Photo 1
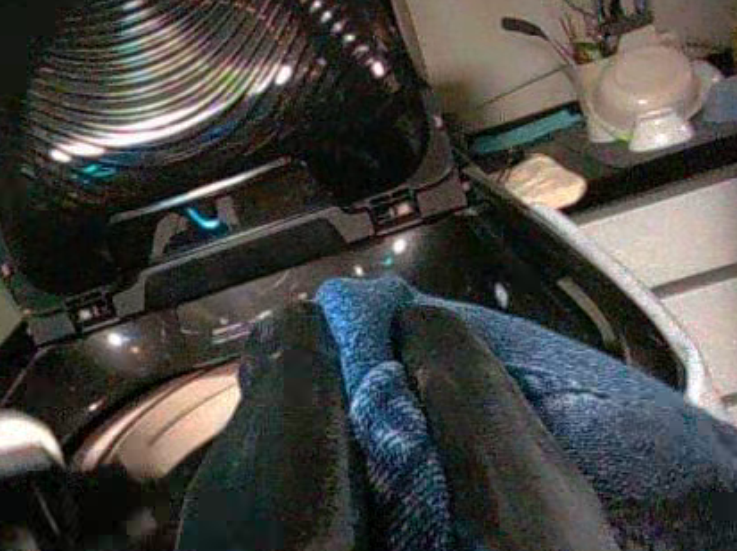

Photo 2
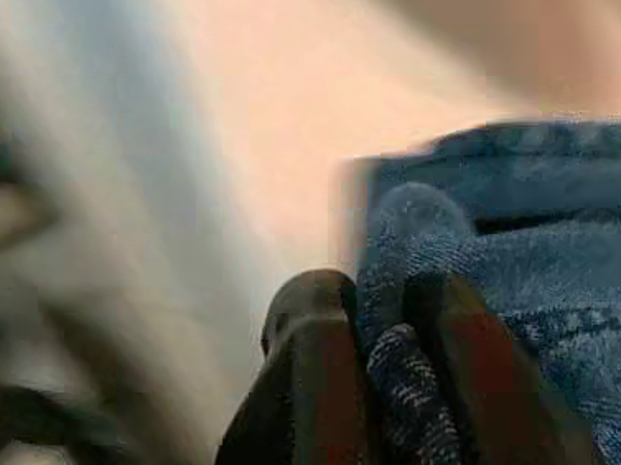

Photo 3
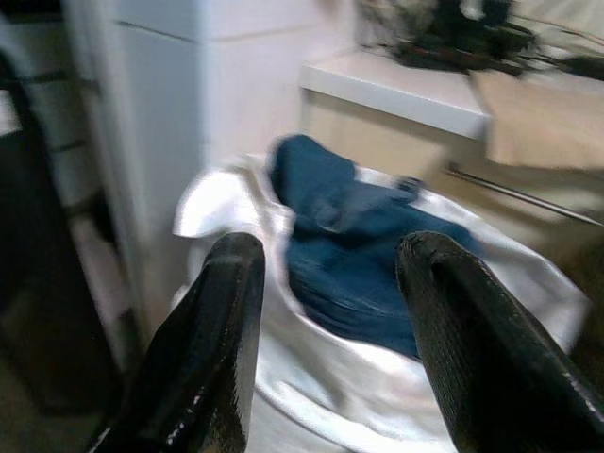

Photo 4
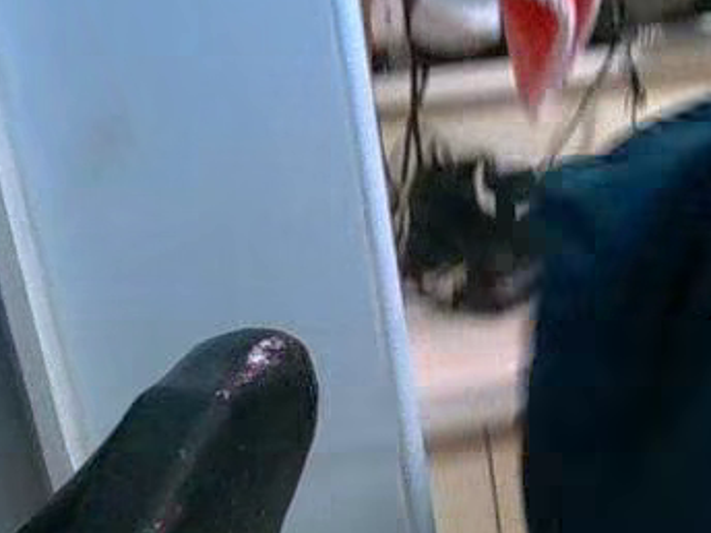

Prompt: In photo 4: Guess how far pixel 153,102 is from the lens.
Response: Maybe 312 millimetres.

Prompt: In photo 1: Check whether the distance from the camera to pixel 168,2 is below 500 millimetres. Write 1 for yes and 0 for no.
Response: 0

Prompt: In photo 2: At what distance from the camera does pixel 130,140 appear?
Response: The depth is 305 millimetres.

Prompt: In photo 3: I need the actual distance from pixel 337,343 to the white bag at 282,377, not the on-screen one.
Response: Around 72 millimetres.

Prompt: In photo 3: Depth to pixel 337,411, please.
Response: It's about 291 millimetres away.

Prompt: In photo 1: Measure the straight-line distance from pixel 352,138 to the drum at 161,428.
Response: They're about 342 millimetres apart.

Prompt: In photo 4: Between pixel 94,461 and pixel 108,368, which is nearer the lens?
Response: Pixel 94,461.

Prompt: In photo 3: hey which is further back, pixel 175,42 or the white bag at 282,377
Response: Pixel 175,42 is the more distant one.

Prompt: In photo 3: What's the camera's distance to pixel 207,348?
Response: Looks like 59 millimetres.

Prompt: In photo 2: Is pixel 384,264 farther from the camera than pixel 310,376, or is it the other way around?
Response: It's pixel 384,264.

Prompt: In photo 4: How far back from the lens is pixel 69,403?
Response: The depth is 329 millimetres.

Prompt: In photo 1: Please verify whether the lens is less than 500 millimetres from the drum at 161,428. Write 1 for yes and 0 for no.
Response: 0

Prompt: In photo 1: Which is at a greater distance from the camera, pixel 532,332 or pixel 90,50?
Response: That would be pixel 90,50.

